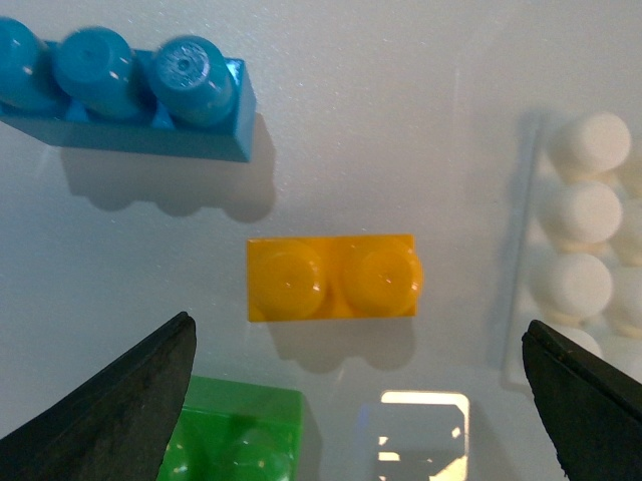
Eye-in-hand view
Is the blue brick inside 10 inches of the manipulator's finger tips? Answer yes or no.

Yes

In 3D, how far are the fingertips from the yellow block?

I'd put it at 1.6 inches.

